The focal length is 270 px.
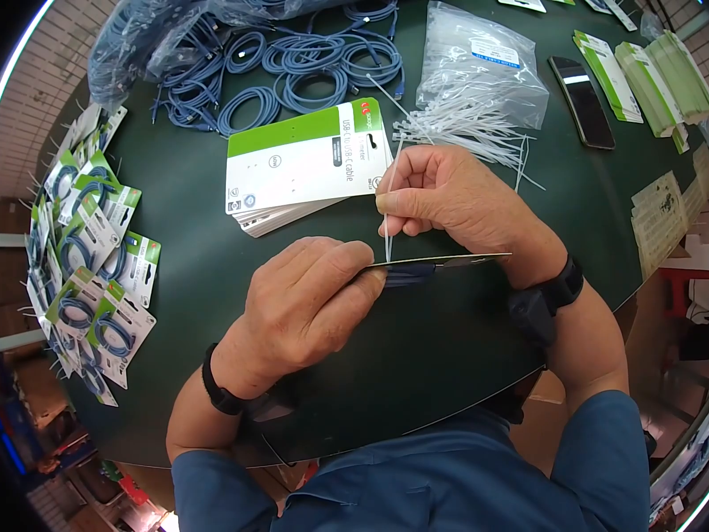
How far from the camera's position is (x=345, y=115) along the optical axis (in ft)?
0.847

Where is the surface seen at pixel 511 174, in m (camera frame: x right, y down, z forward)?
(0.181, -0.107, 0.265)

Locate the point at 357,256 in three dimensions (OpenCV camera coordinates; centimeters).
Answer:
(0.2, -0.6, 16.5)

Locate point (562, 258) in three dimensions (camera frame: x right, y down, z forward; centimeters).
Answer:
(17.5, -0.5, 18.1)

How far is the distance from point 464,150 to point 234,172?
0.786ft

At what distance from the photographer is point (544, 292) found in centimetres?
19.9

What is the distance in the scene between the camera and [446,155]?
0.659 feet

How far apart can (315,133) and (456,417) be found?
1.357ft

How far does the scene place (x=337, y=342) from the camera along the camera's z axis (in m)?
0.158

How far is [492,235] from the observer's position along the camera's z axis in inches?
7.29

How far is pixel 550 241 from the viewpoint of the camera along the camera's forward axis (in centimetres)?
17.6

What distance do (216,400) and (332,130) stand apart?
29.5cm

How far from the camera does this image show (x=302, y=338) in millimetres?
151

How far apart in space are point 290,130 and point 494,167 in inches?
9.17

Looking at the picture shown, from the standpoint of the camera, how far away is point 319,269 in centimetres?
15.6

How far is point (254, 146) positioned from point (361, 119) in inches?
4.81

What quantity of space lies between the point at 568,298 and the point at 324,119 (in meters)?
0.302

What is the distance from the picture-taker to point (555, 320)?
0.640 feet
